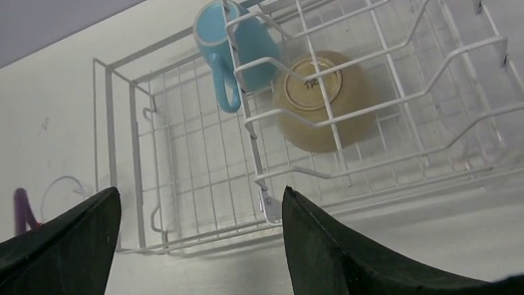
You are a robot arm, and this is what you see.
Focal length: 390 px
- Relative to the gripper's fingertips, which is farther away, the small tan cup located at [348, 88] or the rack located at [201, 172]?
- The rack
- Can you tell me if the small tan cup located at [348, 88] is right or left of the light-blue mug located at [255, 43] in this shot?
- Right
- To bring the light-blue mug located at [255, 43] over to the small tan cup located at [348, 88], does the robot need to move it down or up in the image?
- Down
